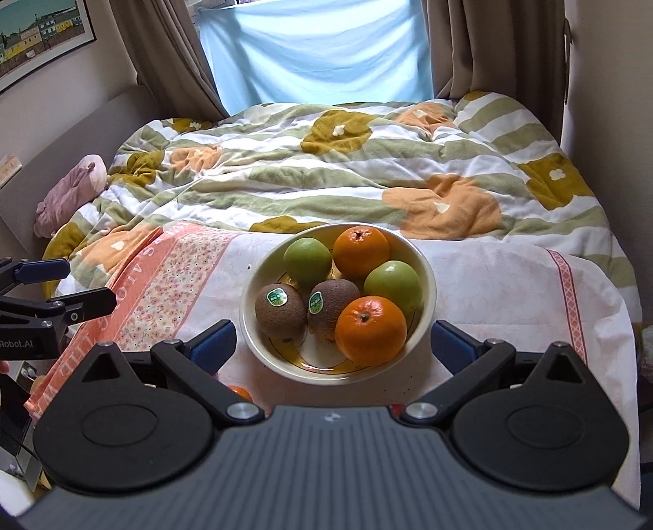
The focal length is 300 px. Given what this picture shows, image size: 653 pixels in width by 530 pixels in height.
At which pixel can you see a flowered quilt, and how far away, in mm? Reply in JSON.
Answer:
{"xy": [327, 162], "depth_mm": 876}

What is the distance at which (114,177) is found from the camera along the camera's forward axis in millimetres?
1011

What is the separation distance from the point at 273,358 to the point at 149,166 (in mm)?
1127

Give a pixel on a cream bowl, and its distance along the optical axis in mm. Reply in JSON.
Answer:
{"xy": [419, 260], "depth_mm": 308}

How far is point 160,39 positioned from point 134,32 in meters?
0.212

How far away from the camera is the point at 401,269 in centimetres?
27.8

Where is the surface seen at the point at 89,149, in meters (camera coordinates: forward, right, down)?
(1.027, -1.117, -0.469)

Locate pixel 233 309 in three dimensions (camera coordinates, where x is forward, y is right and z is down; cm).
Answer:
(35.0, -11.6, 7.1)

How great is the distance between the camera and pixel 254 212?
82.4 centimetres

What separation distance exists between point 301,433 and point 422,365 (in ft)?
0.791

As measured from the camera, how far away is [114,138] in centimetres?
115.0

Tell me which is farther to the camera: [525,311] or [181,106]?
[181,106]

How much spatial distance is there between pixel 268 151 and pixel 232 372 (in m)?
0.861

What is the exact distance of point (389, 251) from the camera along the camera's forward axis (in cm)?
32.3

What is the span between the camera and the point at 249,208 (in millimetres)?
841

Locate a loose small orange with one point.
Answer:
(240, 391)

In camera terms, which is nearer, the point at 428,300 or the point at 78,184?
the point at 428,300

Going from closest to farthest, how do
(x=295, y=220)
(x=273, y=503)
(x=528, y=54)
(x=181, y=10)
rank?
(x=273, y=503) → (x=295, y=220) → (x=528, y=54) → (x=181, y=10)

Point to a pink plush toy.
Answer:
(69, 191)

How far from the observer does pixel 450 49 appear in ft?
3.026

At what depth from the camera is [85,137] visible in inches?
39.79
